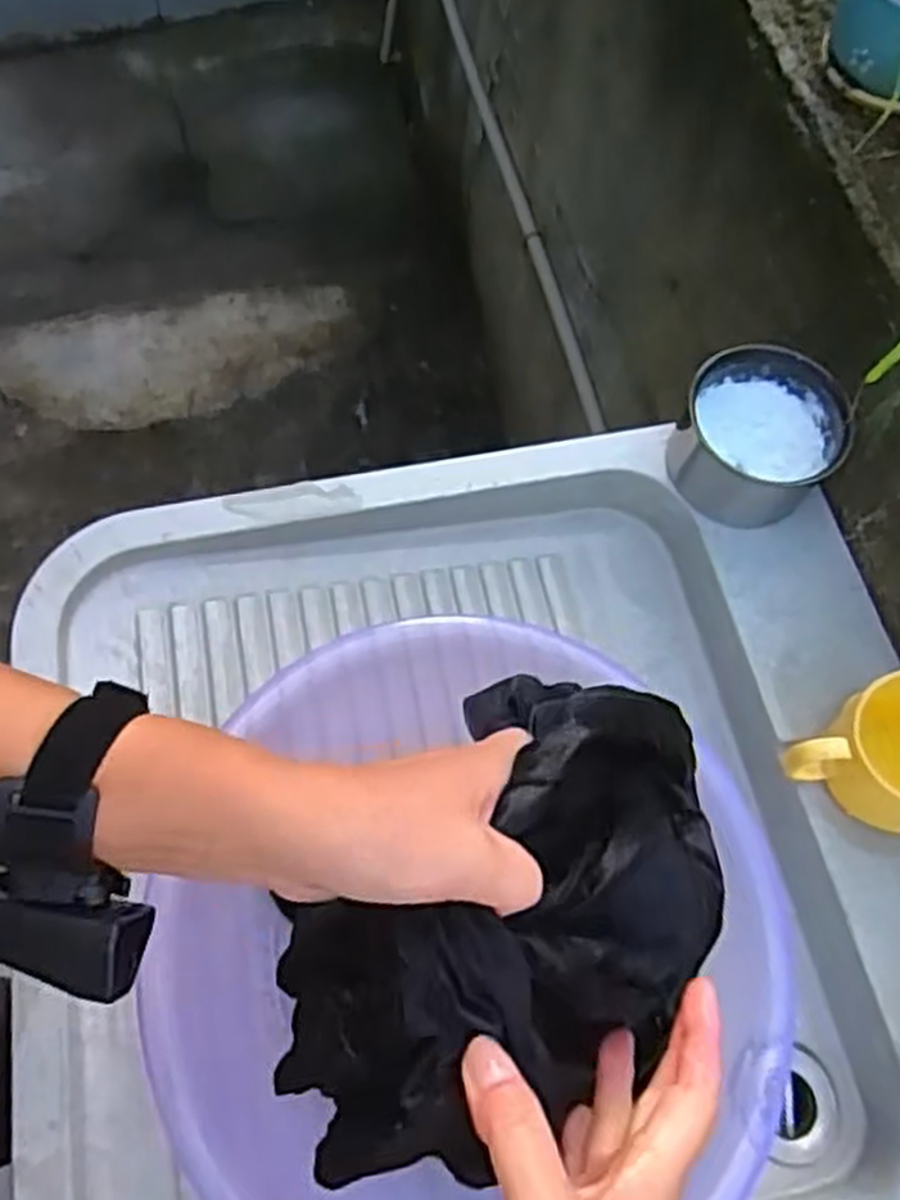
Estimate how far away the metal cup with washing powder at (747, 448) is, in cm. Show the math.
Edges: (668, 440), (851, 438)
Physical size ≈ 12.9 cm
Size in pixels = √((851 − 668)² + (440 − 438)²) = 183 px
Focal length ≈ 940 px
Depth = focal length × physical size ÷ size in pixels = 940 × 12.9 ÷ 183 = 66.3 cm
